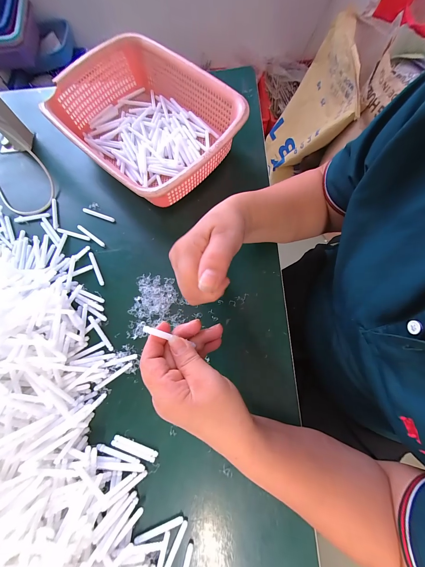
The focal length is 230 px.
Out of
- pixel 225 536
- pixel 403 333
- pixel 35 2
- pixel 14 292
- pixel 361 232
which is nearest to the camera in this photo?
pixel 403 333

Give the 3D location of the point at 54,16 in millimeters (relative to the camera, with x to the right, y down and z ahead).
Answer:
(-625, -1055, 915)

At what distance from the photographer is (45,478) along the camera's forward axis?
262 mm

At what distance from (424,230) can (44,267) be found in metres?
0.460

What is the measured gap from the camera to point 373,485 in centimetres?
22.3

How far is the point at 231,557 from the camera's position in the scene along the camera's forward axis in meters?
0.259

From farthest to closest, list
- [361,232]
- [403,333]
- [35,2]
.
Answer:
[35,2] → [361,232] → [403,333]

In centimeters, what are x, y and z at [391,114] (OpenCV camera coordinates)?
(17.3, -16.3, 22.3)

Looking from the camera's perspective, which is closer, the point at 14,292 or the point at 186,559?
the point at 186,559

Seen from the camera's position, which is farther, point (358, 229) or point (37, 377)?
point (37, 377)

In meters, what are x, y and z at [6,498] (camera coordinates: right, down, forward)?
(-0.221, 0.230, 0.248)

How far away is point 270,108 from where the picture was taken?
1161 millimetres

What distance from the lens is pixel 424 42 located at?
692 millimetres

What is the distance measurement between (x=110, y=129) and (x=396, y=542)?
64.2cm

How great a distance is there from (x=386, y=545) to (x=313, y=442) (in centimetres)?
9.0

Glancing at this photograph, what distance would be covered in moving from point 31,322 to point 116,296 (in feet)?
0.356

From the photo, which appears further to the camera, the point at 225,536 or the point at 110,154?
the point at 110,154

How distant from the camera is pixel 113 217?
1.260 feet

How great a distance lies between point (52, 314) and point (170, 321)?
6.26 inches

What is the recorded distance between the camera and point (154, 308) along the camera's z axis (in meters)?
0.336

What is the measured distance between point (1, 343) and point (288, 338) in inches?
14.64

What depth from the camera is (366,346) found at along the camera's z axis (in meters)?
0.238

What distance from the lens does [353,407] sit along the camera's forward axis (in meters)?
0.386
